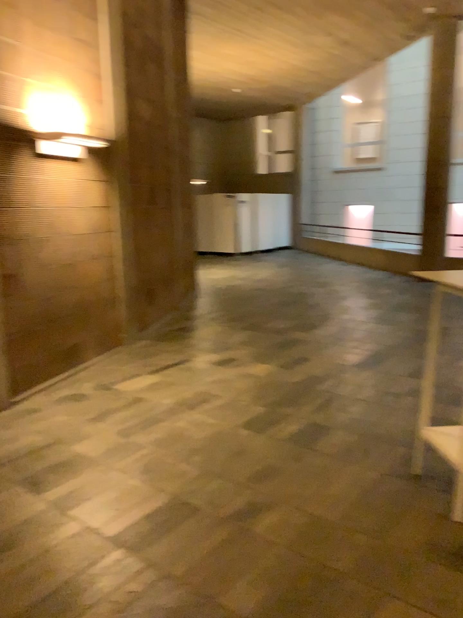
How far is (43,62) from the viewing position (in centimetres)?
423

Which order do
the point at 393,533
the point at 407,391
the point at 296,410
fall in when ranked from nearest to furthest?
the point at 393,533 < the point at 296,410 < the point at 407,391

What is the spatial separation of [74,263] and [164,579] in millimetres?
3222

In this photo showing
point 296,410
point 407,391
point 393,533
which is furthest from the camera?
point 407,391

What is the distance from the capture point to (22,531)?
253 centimetres

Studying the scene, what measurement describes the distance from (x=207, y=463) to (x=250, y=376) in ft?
5.29

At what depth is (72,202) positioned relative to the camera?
4.68m

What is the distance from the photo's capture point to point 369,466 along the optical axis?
3.08 meters

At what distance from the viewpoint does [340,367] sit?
16.0ft

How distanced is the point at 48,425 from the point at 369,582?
251cm

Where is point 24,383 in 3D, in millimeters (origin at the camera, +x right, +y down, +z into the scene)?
(-1733, 637, 4285)

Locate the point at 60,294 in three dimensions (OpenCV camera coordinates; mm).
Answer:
(-1539, -113, 4605)

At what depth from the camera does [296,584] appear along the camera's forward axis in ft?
7.02

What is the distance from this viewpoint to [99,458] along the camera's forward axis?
323 cm

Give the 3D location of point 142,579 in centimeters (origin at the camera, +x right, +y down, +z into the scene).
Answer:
(-38, 115, 218)

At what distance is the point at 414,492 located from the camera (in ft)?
9.16

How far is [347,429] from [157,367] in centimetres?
208

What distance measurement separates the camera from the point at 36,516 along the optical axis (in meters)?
2.65

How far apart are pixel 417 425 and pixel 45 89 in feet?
12.7

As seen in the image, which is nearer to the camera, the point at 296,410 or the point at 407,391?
the point at 296,410

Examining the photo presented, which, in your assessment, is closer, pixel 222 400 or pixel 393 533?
pixel 393 533

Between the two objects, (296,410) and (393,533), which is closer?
(393,533)

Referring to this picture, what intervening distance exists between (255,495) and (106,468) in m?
0.95
